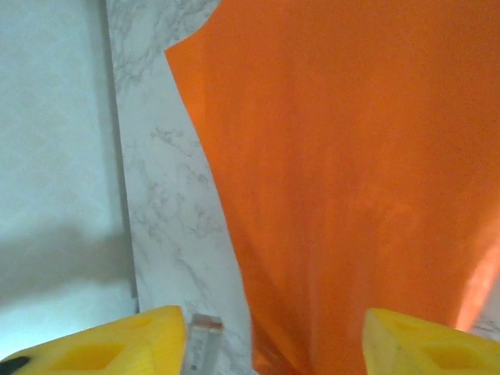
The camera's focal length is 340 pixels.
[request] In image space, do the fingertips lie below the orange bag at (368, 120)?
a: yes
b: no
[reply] a: yes
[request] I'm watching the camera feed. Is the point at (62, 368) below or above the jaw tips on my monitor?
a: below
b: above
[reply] a: below
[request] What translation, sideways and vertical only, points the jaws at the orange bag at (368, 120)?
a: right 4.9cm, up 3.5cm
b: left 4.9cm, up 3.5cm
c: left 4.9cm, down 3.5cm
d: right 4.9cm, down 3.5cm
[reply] a: right 4.9cm, up 3.5cm
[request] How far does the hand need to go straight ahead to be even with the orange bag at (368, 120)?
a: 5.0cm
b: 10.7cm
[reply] b: 10.7cm
